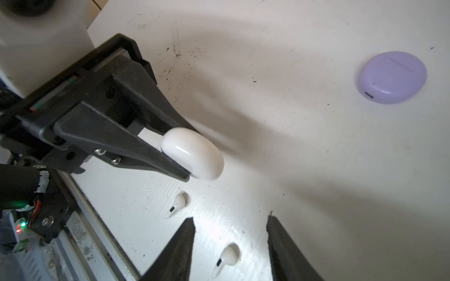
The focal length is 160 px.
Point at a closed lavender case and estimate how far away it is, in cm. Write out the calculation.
Location: (392, 76)
Edge pixels: (383, 53), (399, 102)
Apparent size = √((399 - 383)² + (102 - 53)²) = 52 px
Real size ≈ 4.9 cm
Depth = focal length × real size / apparent size = 160 × 4.9 / 52 = 15.1 cm
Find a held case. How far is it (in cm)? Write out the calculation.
Location: (194, 154)
Edge pixels: (168, 131), (220, 174)
Apparent size = √((220 - 168)² + (174 - 131)²) = 67 px
Real size ≈ 4.4 cm
Depth = focal length × real size / apparent size = 160 × 4.4 / 67 = 10.5 cm
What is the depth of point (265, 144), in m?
0.184
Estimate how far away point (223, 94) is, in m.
0.222
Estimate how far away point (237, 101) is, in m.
0.212
